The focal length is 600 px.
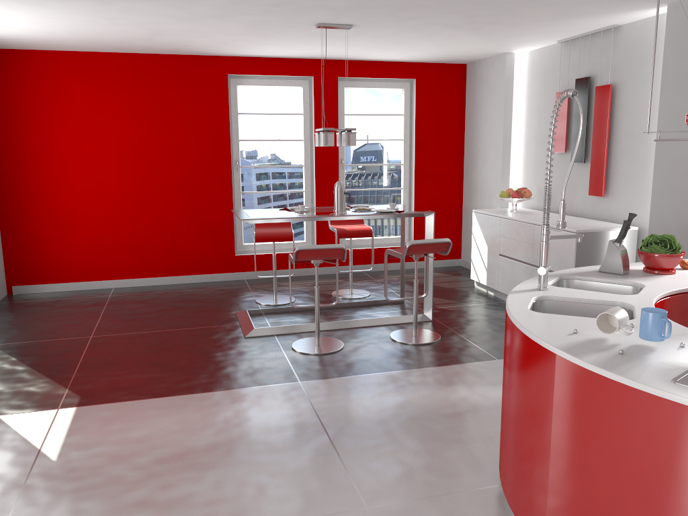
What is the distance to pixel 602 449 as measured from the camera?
1.85 metres

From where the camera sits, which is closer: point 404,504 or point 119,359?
point 404,504

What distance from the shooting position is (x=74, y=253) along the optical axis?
669 cm

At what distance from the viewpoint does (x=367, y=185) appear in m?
7.60

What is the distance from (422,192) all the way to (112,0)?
447 cm

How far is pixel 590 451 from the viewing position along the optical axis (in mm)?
1897

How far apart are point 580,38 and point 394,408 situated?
4.12 meters

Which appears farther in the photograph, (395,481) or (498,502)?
(395,481)

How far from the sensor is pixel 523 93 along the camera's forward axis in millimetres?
6738

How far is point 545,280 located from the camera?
2.83 m

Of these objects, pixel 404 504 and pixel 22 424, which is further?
pixel 22 424

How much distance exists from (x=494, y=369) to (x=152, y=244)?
4.34 metres

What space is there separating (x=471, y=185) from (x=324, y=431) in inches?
196

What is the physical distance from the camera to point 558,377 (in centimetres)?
202

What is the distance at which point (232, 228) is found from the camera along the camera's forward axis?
711 cm

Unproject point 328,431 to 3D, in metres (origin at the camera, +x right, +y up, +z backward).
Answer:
(-0.08, -0.97, -3.32)

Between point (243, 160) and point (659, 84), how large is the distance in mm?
4412

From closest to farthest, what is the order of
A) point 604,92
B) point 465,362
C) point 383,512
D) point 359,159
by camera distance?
1. point 383,512
2. point 465,362
3. point 604,92
4. point 359,159

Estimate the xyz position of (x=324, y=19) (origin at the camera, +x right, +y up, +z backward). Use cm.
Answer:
(-16, 196, -489)

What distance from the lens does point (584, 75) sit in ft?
18.7

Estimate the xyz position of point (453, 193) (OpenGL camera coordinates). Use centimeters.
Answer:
(144, 84, -780)

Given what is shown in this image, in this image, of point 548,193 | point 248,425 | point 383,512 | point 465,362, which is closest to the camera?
point 383,512

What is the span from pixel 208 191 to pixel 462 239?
3.35 m
